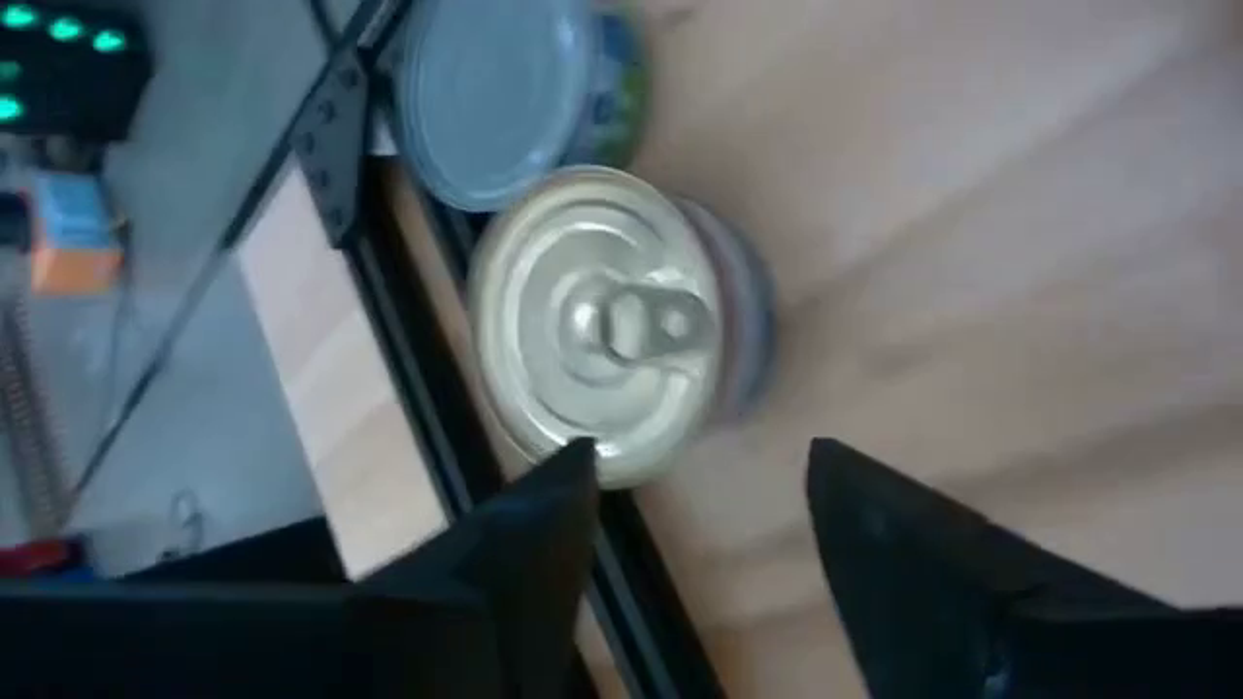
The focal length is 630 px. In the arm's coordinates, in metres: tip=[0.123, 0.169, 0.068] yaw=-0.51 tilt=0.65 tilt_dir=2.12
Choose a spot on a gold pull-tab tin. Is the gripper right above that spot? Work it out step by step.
Gold pull-tab tin: at (591, 319)
Where the gripper would land: (825, 408)
Gap right in the image ≈ -0.053 m
Gap up in the image ≈ 0.025 m
Image right, in the arm's axes = (cos(yaw), sin(yaw)) = (cos(-0.51), sin(-0.51)) = (0.873, -0.488)
Image up, in the arm's axes = (-sin(yaw), cos(yaw)) = (0.488, 0.873)
Move = gap right * image right + gap up * image up = -0.053 * (0.873, -0.488) + 0.025 * (0.488, 0.873) = (-0.034, 0.048) m
Target = tip + move = (0.123, 0.169) + (-0.034, 0.048) = (0.089, 0.217) m
Length of the move = sqrt((-0.034)^2 + 0.048^2) = 0.059 m
Lined up (within 0.02 m)? 0.059 >= 0.02, so no
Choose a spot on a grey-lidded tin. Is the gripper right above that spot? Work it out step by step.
Grey-lidded tin: at (494, 98)
Where the gripper would land: (825, 408)
Gap right in the image ≈ -0.096 m
Gap up in the image ≈ 0.096 m
Image right, in the arm's axes = (cos(yaw), sin(yaw)) = (cos(-0.51), sin(-0.51)) = (0.873, -0.488)
Image up, in the arm's axes = (-sin(yaw), cos(yaw)) = (0.488, 0.873)
Move = gap right * image right + gap up * image up = -0.096 * (0.873, -0.488) + 0.096 * (0.488, 0.873) = (-0.037, 0.131) m
Target = tip + move = (0.123, 0.169) + (-0.037, 0.131) = (0.086, 0.300) m
Length of the move = sqrt((-0.037)^2 + 0.131^2) = 0.136 m
Lined up (within 0.02 m)? 0.136 >= 0.02, so no
